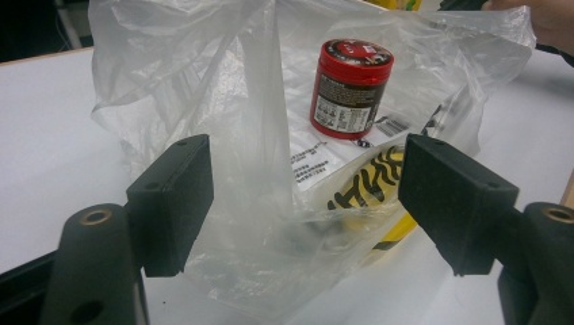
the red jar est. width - 2.3 inches
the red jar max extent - 3.5 inches
